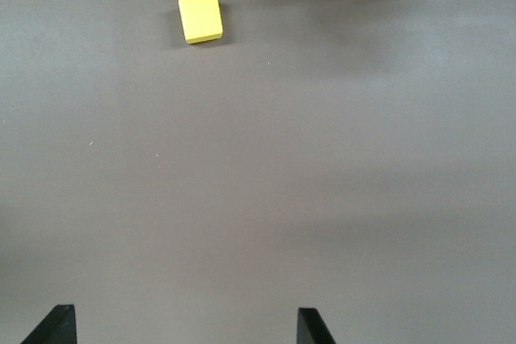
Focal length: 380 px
Need the vertical delta between the gripper's pointing axis and the yellow block at pixel (x=200, y=14) in end-effector coordinates. (Unit: centimeters) Answer: up by 23.1 centimeters
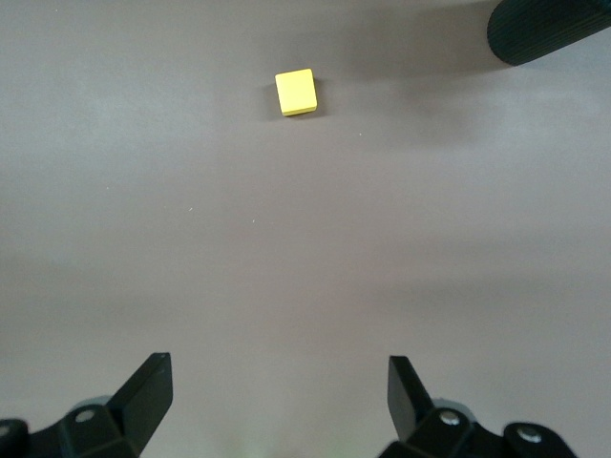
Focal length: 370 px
Need the vertical delta between the gripper's pointing axis and the yellow block at pixel (x=296, y=85) in end-effector coordinates. (Unit: centimeters) Answer: up by 21.5 centimeters
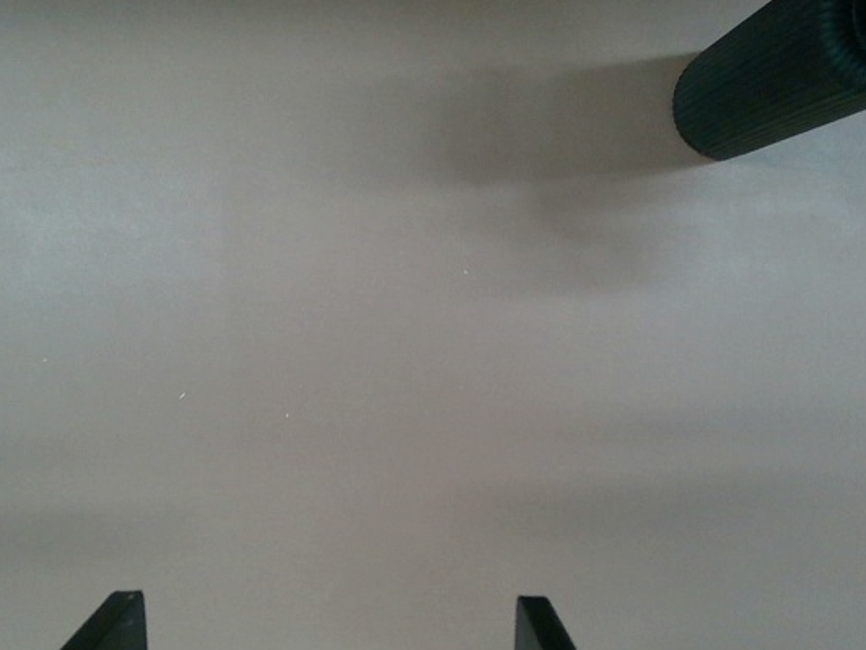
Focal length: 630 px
Need the vertical delta between the gripper's pointing axis and the black cylinder at pixel (x=809, y=61) in end-effector coordinates. (Unit: centimeters) Answer: up by 23.1 centimeters
